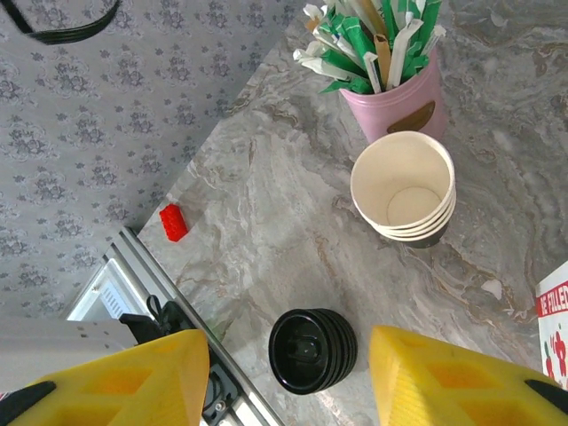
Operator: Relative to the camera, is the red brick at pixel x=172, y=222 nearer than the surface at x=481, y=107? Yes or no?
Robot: no
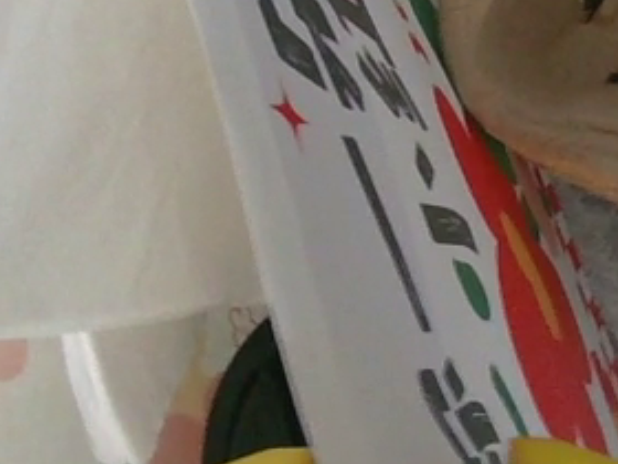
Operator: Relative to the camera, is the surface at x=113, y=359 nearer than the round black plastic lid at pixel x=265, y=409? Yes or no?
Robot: yes
